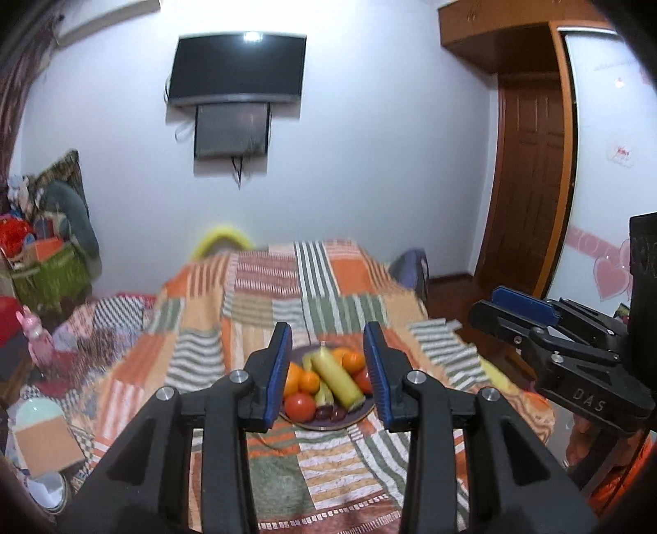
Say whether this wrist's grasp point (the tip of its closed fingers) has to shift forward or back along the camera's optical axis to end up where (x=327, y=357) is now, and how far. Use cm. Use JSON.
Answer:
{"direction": "forward", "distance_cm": 24.2}

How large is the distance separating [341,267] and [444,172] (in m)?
1.412

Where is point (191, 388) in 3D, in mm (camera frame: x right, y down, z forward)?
(-238, 214, 352)

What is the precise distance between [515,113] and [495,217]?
95.7 centimetres

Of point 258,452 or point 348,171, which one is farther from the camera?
point 348,171

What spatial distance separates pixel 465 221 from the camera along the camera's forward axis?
6.345ft

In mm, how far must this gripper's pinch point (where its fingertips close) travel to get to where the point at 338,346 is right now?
359

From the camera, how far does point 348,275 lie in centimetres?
74.2

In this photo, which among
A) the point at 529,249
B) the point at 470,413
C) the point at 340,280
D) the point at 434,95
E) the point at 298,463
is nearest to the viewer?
the point at 470,413

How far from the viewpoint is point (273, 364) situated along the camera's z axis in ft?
0.289

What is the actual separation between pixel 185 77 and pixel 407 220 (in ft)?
5.478

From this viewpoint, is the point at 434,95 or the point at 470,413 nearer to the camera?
the point at 470,413

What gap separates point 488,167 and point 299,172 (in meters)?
1.666

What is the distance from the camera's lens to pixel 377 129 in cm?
138.7

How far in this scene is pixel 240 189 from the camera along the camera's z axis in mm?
1276

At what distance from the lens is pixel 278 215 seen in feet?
4.612

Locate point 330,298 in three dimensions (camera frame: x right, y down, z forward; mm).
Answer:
(4, 85, 652)

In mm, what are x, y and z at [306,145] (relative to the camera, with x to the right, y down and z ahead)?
(-129, -667, 1298)

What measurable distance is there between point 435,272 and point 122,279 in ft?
7.728

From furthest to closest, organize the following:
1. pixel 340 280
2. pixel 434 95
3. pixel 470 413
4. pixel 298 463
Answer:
pixel 434 95 → pixel 340 280 → pixel 298 463 → pixel 470 413

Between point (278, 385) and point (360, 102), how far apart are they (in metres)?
1.589

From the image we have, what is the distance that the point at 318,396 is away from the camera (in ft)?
1.123

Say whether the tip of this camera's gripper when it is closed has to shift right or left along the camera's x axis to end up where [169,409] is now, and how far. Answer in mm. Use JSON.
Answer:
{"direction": "left", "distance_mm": 49}

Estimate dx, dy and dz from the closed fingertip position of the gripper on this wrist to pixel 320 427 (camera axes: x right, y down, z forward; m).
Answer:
(-0.012, 0.198, 0.178)

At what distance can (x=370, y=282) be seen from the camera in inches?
29.19

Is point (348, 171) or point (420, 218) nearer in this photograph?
point (348, 171)

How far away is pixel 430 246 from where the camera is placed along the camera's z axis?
1.895 metres
